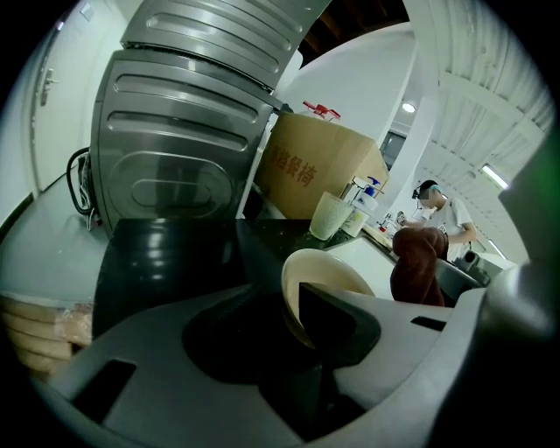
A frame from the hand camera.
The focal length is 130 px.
pixel <347, 111> depth value	85.1 cm
pixel <334, 225> ↔ pixel <253, 270> distance	21.6 cm
distance from pixel <388, 160> to pixel <347, 111>	443.5 cm
pixel <388, 160> depth (from camera)	364.9 cm
camera depth of pixel <253, 270>	16.3 cm
which farther pixel <334, 225> vs pixel <350, 157>	Pixel <350, 157>
estimated depth of pixel <251, 228>	23.3 cm
spatial distance pixel <350, 157> to pixel <251, 228>	40.3 cm
